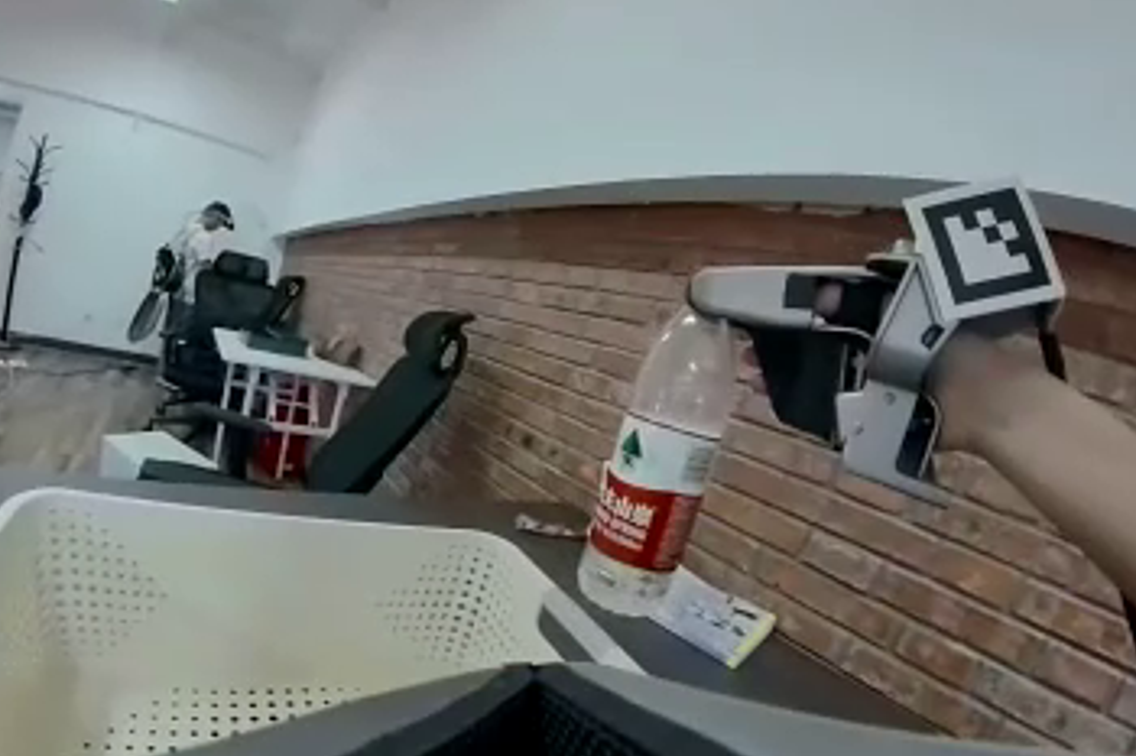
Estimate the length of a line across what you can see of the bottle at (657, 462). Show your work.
Actual span ≈ 6.0 cm
Endpoints: (614, 448), (706, 478)
Span in pixels = √((706 − 614)² + (478 − 448)²) = 97 px
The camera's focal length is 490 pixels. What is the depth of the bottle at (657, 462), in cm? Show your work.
Distance from the camera = focal length × actual span ÷ span in pixels = 490 × 6.0 ÷ 97 = 30.3 cm
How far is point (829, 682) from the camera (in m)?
0.580
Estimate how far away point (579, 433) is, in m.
1.088
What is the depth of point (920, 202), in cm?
18.7
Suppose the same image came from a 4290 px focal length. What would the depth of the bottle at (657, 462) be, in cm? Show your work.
Distance from the camera = focal length × actual span ÷ span in pixels = 4290 × 6.0 ÷ 97 = 265.4 cm
